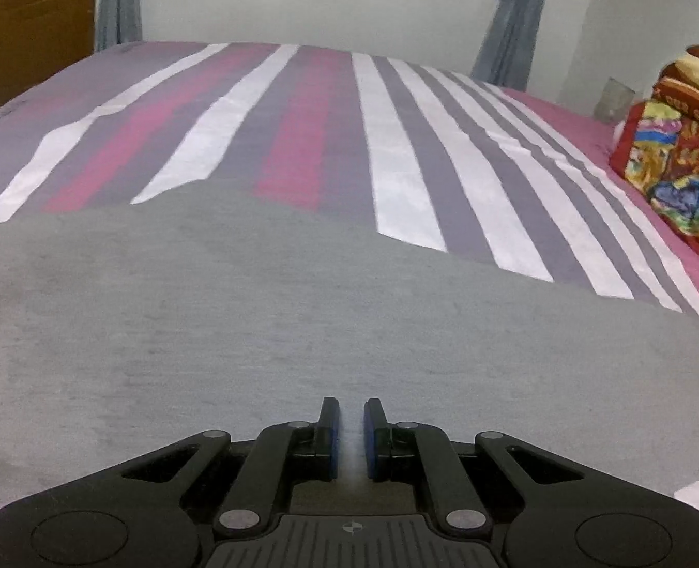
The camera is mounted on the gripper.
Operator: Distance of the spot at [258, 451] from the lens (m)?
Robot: 0.083 metres
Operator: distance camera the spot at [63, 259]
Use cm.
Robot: 22.0 centimetres
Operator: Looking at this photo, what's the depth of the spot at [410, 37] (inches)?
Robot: 62.7 inches
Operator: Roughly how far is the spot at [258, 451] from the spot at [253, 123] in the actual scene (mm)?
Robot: 428 millimetres
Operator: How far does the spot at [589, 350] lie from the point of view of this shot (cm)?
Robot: 24.0 centimetres
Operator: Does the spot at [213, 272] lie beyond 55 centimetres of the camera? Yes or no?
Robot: no
